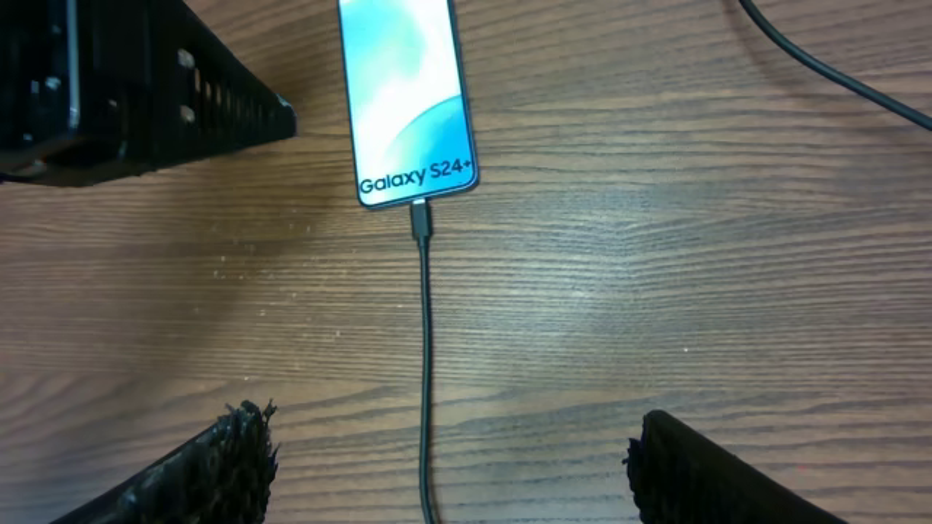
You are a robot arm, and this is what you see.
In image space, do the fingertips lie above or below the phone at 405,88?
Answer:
below
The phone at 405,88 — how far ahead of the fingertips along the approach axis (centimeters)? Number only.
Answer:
24.0
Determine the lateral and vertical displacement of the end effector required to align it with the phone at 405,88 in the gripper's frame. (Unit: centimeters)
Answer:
left: 3.7, up: 4.7
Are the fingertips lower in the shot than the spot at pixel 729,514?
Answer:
no
